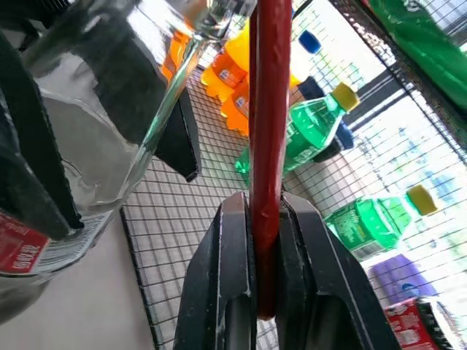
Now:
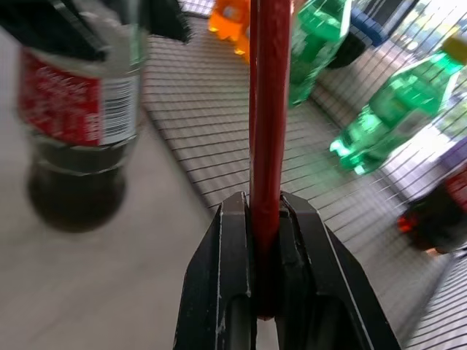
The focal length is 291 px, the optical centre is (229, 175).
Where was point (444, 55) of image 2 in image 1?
[408, 200]
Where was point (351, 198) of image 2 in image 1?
hidden
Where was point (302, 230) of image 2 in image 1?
on the gripper
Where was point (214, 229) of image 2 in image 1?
on the gripper
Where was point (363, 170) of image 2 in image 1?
hidden
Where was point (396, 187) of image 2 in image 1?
hidden
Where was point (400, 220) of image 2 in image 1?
hidden
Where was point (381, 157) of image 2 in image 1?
hidden
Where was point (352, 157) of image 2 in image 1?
hidden
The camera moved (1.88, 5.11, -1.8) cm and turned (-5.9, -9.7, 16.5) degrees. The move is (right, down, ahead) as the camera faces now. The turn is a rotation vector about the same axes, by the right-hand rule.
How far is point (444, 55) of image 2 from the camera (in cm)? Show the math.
In image 1: (408, 200)
Lens distortion: small
With the camera's turn undone = (408, 200) rotated by (5.9, 9.7, -16.5) degrees = (481, 105)
Disparity in y = 105 - 55 = 50 px
Pixels from centre = 105 - 175 = -70 px
Depth = (focal length × move down - pixels from centre × move ahead) / disparity = (291 × 5.11 - (-70) × (-1.8)) / 50 = (1487.01 - 126) / 50 = 1361.01 / 50 = 27.2 cm
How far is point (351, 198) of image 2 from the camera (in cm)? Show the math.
In image 1: hidden, so can't triangulate
Estimated depth ≈ 33.3 cm
